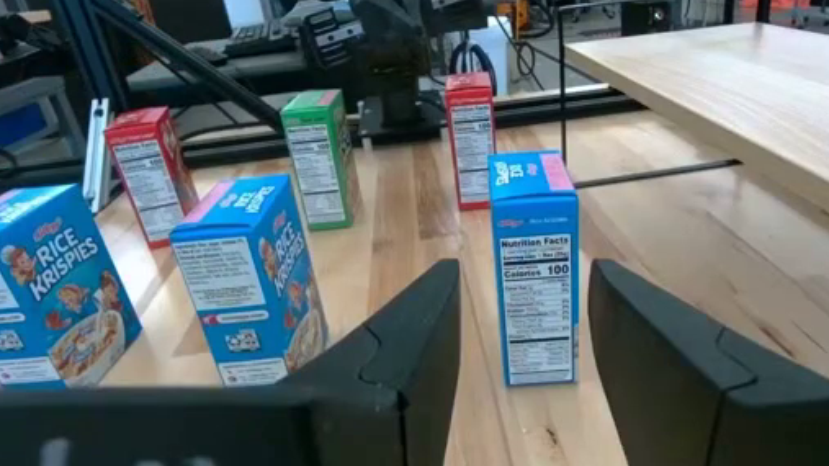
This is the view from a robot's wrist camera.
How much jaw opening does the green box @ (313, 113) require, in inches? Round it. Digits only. 2
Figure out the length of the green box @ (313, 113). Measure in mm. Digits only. 133
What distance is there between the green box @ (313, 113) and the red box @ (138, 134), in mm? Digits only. 165
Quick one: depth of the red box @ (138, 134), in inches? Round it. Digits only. 19
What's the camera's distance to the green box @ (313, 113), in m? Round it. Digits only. 0.47
